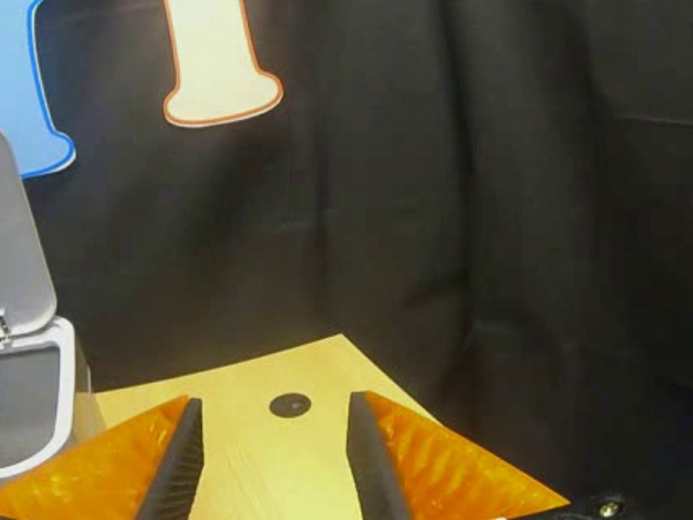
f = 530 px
distance to the point at (248, 295) minus distance to the point at (125, 281) - 11 centimeters
distance to the point at (329, 115) minus distance to the point at (67, 8) - 24 centimeters
viewer distance to the point at (570, 258) - 74 centimeters
spatial distance the point at (329, 115) to the point at (248, 295) - 33 centimeters
camera range to the point at (282, 59) - 67 centimeters
